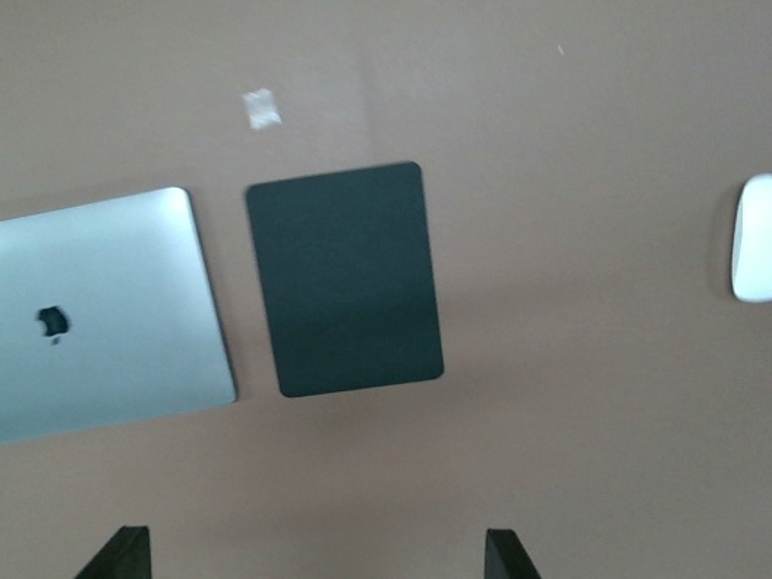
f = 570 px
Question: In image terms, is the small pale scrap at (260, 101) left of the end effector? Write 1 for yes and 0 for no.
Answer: 1

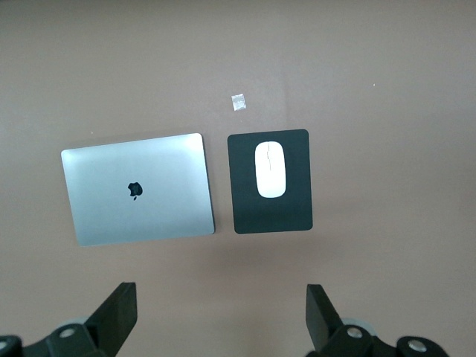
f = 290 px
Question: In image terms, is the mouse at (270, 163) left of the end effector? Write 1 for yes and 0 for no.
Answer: 0

